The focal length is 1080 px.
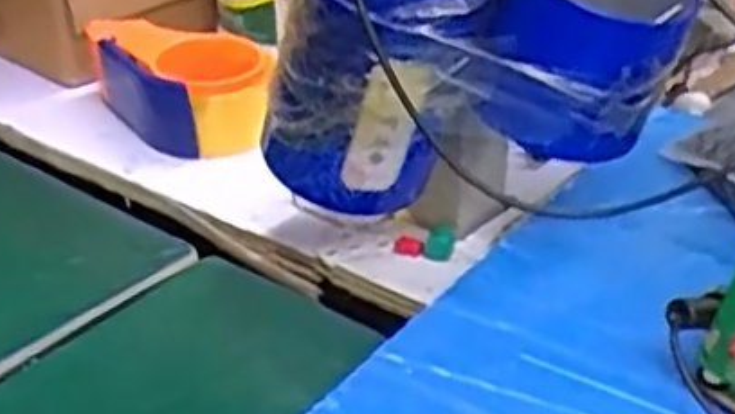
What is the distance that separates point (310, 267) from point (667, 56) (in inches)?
9.32

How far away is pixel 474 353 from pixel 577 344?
50 millimetres

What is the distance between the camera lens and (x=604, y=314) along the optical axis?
530 mm

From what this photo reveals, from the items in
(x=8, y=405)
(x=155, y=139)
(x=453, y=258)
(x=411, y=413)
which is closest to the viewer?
(x=411, y=413)

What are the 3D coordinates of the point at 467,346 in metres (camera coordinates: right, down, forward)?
(0.048, 0.067, 0.516)

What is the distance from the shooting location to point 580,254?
0.572 meters

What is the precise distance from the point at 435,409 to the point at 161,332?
0.620 ft

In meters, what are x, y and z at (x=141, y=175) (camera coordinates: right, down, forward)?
(-0.162, -0.022, 0.777)

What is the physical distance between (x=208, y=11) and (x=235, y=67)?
15.6 centimetres

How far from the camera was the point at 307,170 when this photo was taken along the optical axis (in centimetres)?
57.3

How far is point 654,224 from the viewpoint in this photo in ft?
1.959

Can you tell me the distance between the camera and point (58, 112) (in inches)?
34.22

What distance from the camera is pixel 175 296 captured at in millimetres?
624

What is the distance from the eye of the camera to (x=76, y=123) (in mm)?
850

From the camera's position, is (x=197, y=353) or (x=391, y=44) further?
(x=197, y=353)

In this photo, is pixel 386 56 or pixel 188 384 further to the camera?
pixel 188 384

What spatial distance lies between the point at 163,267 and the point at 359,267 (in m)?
0.118

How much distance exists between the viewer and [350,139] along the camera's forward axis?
549 millimetres

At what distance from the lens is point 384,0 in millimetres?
502

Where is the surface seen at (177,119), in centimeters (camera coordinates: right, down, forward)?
(-14.0, -6.4, 80.3)

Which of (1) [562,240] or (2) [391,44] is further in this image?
(1) [562,240]

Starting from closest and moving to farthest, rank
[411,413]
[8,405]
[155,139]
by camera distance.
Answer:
[411,413] → [8,405] → [155,139]

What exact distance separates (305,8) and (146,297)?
0.647 feet
